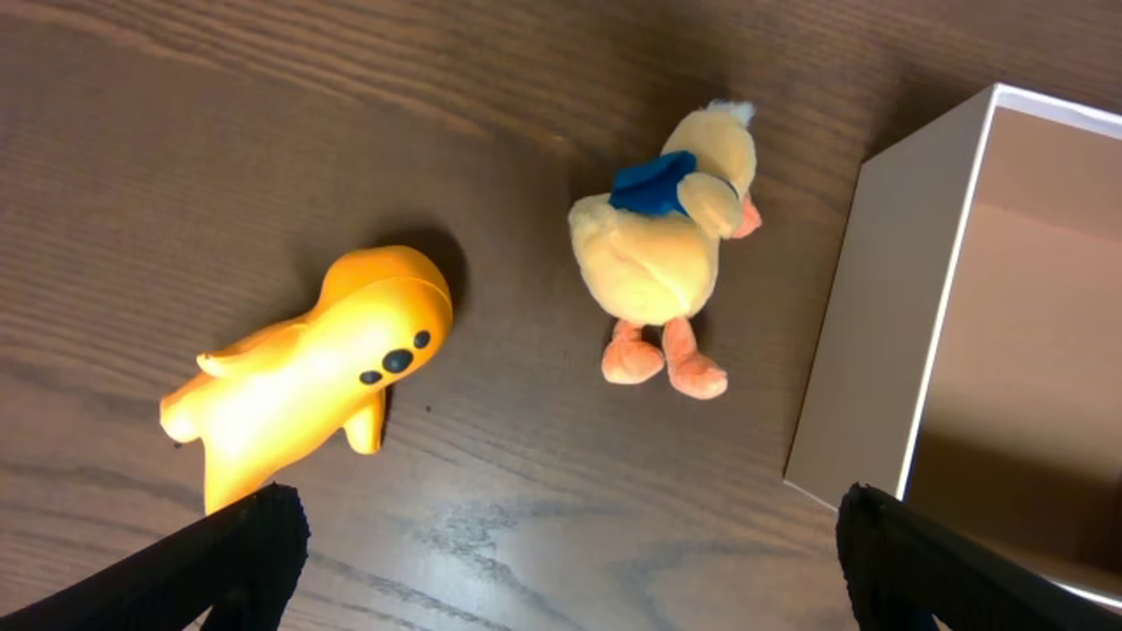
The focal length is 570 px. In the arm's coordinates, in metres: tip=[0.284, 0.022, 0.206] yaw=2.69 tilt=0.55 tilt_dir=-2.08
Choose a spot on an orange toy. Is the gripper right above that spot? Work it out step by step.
Orange toy: at (293, 384)
Spot straight below the gripper: (548, 414)
Gap right in the image ~ -0.111 m
Gap up in the image ~ 0.016 m
Image right, in the arm's axes = (cos(yaw), sin(yaw)) = (cos(2.69), sin(2.69)) = (-0.900, 0.436)
Image up, in the arm's axes = (-sin(yaw), cos(yaw)) = (-0.436, -0.900)
Move = gap right * image right + gap up * image up = -0.111 * (-0.900, 0.436) + 0.016 * (-0.436, -0.900) = (0.093, -0.063) m
Target = tip + move = (0.284, 0.022) + (0.093, -0.063) = (0.377, -0.041) m
Distance to move = sqrt(0.093**2 + (-0.063)**2) = 0.112 m
Lined up (within 0.02 m)? 0.112 >= 0.02, so no
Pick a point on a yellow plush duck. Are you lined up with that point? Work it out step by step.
Yellow plush duck: at (649, 230)
Spot straight below the gripper: (548, 414)
Gap right in the image ~ 0.043 m
Gap up in the image ~ 0.088 m
Image right, in the arm's axes = (cos(yaw), sin(yaw)) = (cos(2.69), sin(2.69)) = (-0.900, 0.436)
Image up, in the arm's axes = (-sin(yaw), cos(yaw)) = (-0.436, -0.900)
Move = gap right * image right + gap up * image up = 0.043 * (-0.900, 0.436) + 0.088 * (-0.436, -0.900) = (-0.077, -0.060) m
Target = tip + move = (0.284, 0.022) + (-0.077, -0.060) = (0.207, -0.038) m
Distance to move = sqrt((-0.077)**2 + (-0.060)**2) = 0.098 m
Lined up (within 0.02 m)? 0.098 >= 0.02, so no
